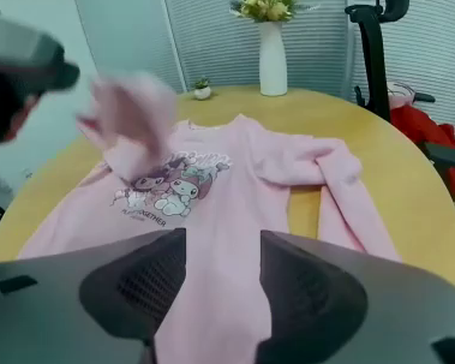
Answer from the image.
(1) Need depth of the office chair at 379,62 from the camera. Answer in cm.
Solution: About 34.6cm.
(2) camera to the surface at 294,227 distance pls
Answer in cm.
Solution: About 21.4cm.
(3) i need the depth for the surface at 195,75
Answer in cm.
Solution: About 109.1cm.
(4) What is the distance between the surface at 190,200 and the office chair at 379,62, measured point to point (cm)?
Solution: About 60.3cm.
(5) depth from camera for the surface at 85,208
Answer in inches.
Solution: About 10.7in.
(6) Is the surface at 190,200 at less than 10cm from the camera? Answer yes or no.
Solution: No.
